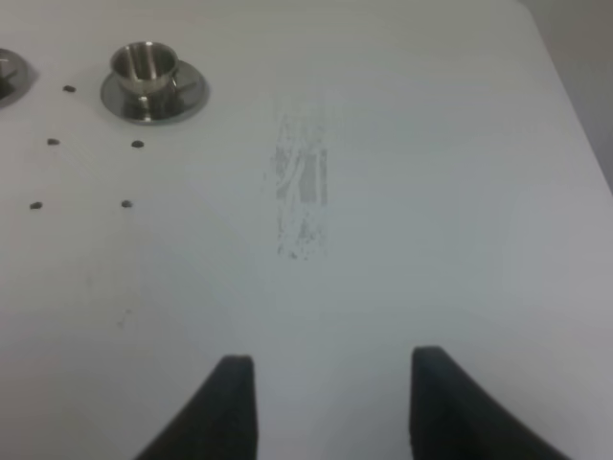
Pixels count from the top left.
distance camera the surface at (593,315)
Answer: 411 millimeters
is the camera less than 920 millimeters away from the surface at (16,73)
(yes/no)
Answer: Yes
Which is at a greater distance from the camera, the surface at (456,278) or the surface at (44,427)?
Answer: The surface at (456,278)
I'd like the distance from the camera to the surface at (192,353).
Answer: 380 millimeters
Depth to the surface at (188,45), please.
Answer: 609 millimeters
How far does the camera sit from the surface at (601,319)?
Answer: 409 millimeters
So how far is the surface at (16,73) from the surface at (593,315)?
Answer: 535 millimeters
